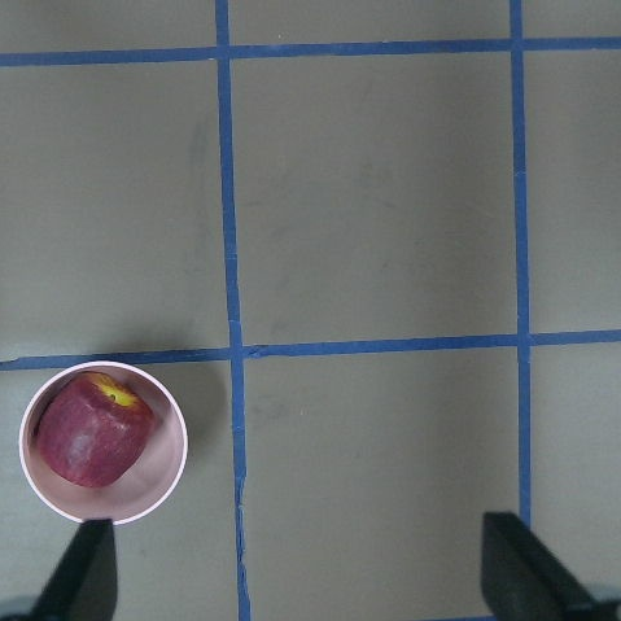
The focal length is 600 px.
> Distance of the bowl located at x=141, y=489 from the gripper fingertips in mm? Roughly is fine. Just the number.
339
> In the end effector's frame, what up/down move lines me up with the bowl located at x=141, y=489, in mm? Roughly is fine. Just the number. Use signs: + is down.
114
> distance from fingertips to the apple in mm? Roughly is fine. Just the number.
305
